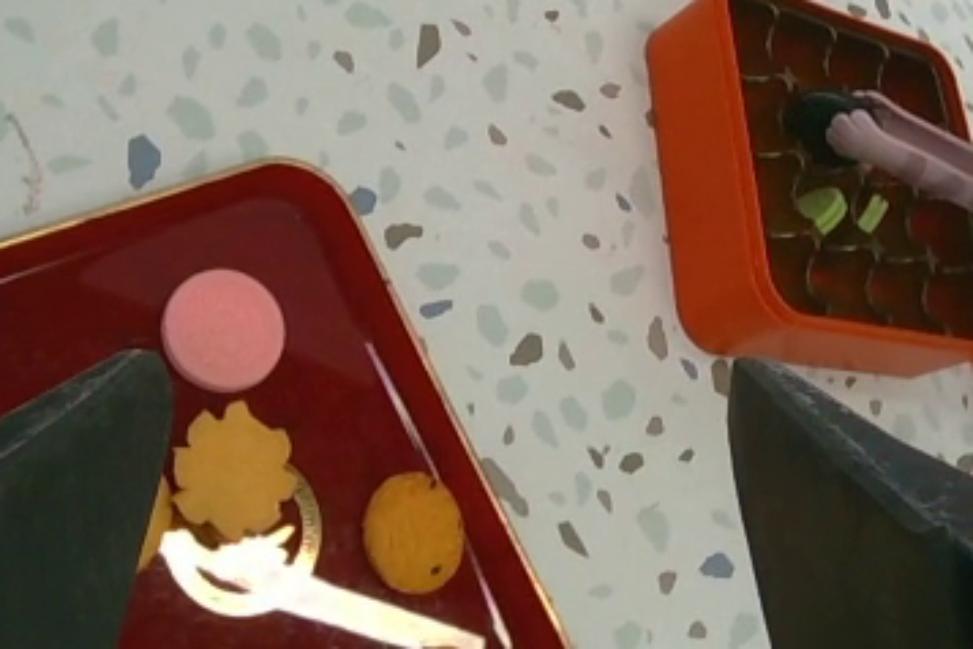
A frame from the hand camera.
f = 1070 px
From the hand's current position, the pink cookie located at (224, 331) is to the left.
Measured against the claw, the yellow flower-shaped cookie located at (230, 467) lies left.
Moving straight along its axis, the tool tip reaches the level of the pink cookie located at (224, 331) after 5.5 in.
